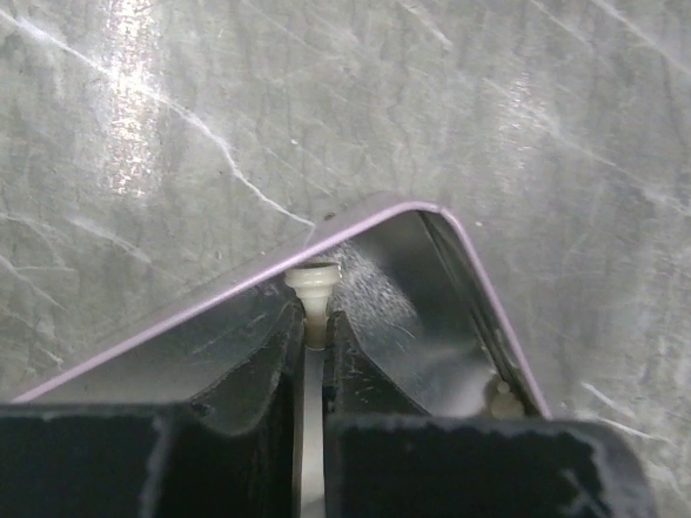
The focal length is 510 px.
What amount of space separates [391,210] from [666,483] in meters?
0.141

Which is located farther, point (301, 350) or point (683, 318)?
point (683, 318)

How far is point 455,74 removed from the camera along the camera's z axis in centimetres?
15.3

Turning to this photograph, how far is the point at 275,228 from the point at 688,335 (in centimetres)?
14.3

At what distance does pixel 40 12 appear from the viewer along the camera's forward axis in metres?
0.143

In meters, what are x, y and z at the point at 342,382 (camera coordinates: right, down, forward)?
(-0.001, 0.022, 0.092)

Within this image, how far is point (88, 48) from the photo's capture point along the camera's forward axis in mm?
146

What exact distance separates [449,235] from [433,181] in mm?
18

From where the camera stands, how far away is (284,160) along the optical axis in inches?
6.07

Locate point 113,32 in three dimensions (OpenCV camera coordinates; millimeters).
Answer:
(-67, -66, 145)

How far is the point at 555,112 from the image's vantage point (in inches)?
6.16

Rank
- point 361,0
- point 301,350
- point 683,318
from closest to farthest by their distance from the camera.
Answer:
point 301,350 → point 361,0 → point 683,318

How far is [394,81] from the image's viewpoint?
15.2cm

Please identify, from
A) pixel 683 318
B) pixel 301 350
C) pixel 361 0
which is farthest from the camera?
pixel 683 318

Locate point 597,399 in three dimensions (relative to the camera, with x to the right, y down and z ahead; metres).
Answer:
(0.086, 0.048, 0.174)

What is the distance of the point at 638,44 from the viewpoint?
154mm

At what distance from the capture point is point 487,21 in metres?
0.151

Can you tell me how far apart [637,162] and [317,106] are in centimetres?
10.2

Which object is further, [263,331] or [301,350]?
[263,331]

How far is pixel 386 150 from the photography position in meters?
0.155

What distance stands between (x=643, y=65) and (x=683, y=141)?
28 mm

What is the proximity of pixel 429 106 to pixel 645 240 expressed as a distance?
83mm

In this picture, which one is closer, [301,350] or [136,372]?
[301,350]
